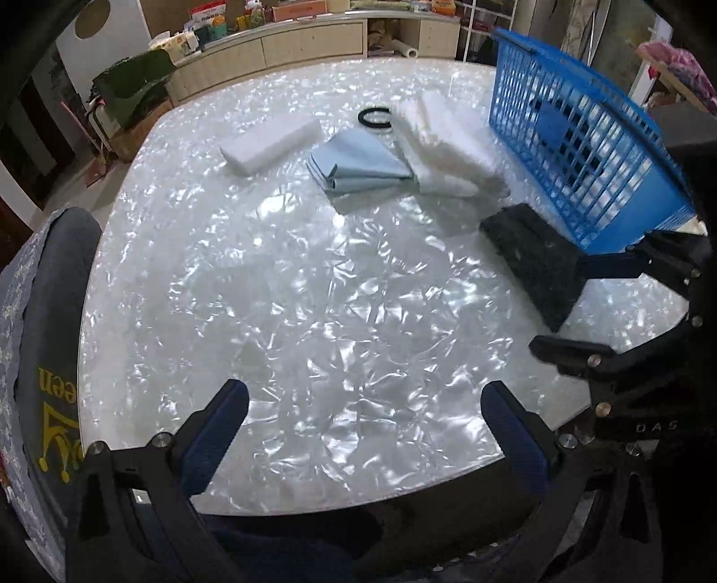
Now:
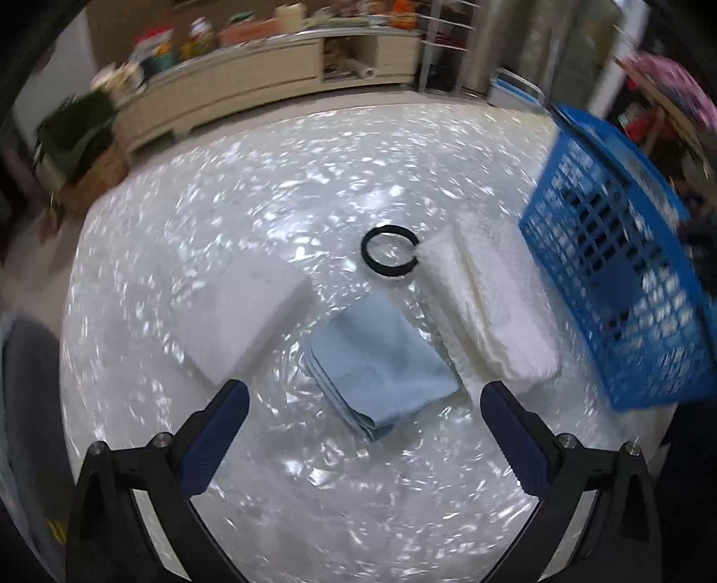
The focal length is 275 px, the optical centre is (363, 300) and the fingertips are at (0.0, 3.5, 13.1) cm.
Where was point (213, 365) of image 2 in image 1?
[241, 154]
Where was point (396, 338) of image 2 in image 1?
[369, 147]
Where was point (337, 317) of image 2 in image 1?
[331, 139]
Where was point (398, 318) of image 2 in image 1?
[373, 140]
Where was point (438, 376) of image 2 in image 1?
[394, 166]
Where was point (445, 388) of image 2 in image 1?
[399, 172]
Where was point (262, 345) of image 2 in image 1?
[278, 153]
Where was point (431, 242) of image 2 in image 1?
[401, 104]
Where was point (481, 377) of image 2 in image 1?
[426, 164]
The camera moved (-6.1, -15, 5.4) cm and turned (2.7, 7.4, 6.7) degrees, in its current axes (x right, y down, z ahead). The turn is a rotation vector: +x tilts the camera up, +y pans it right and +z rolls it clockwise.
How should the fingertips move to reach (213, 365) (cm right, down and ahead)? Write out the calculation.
In image 1: (241, 154)
Lens distortion: too large to triangulate
Estimated depth ≈ 14.9 cm
Right of the camera ≈ -9.3 cm
Down from the camera ≈ 4.1 cm
From the fingertips = (right, down, depth) − fingertips = (-9.3, 4.1, 14.9) − (0.0, 3.5, 13.1) = (-9.3, 0.6, 1.8) cm
Between the fingers? no
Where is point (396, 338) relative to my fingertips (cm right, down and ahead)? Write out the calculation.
In image 1: (369, 147)
Lens distortion: too large to triangulate
Estimated depth ≈ 18.0 cm
Right of the camera = (x − centre x) × depth ÷ focal length = (396 − 363) × 18.0 ÷ 275 = 2.2 cm
Down from the camera = (y − centre y) × depth ÷ focal length = (338 − 300) × 18.0 ÷ 275 = 2.5 cm
From the fingertips = (right, down, depth) − fingertips = (2.2, 2.5, 18.0) − (0.0, 3.5, 13.1) = (2.2, -1.0, 4.9) cm
Between the fingers? no
